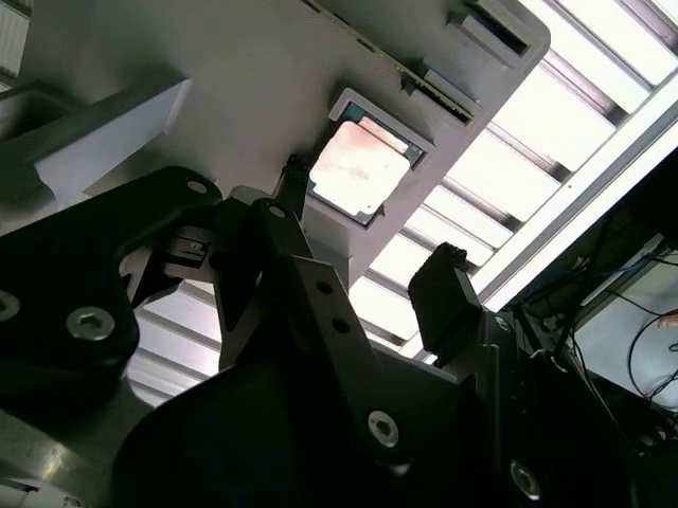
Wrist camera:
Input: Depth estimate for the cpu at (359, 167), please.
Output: 0.223m or so.
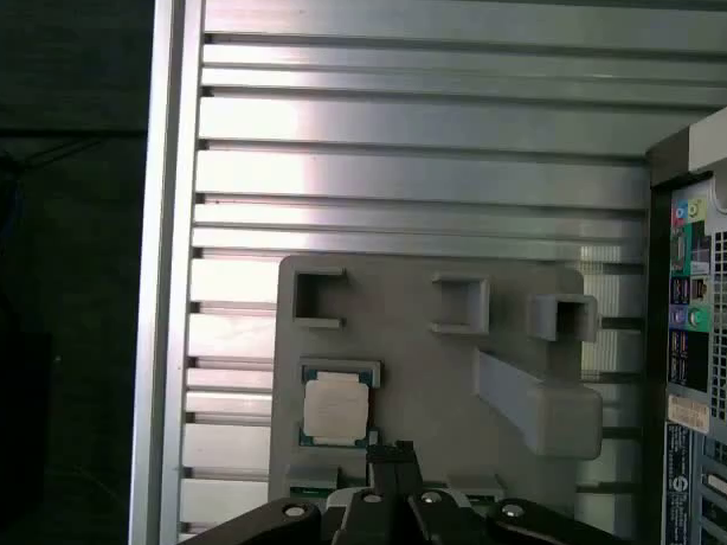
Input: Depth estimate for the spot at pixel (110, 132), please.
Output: 1.111m or so.
